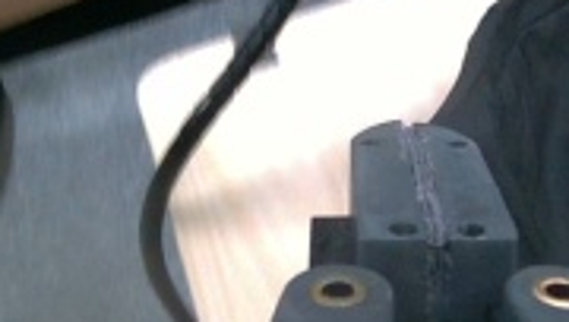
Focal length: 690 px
For the surface at (118, 235) and the surface at (308, 121), how much farther from the camera is the first? Report lengths in centimeters.
87.0 cm
How far from the camera would you say the surface at (86, 89) is? Report lengths in centimeters.
152.3 cm
Camera-to-surface at (295, 39) range? Report lengths in centimeters.
41.2 cm
How far does the camera sit from the surface at (551, 74)? Report lengths in centimeters.
23.5 cm
